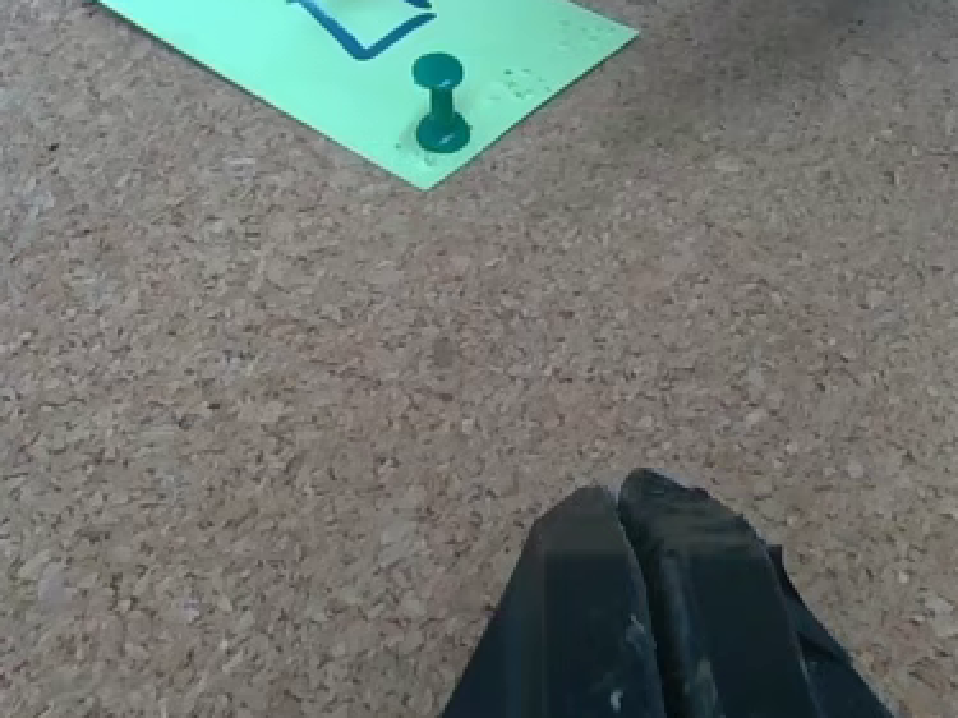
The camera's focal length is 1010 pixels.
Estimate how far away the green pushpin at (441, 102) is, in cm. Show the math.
True size: about 1.4 cm
Edges: (439, 52), (444, 151)
Size in pixels = sqrt((444 - 439)^2 + (151 - 52)^2) = 99 px
Distance from the camera = focal length * true size / size in pixels = 1010 * 1.4 / 99 = 14.3 cm
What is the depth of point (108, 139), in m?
0.143
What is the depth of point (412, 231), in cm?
13.4
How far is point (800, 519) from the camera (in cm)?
11.0
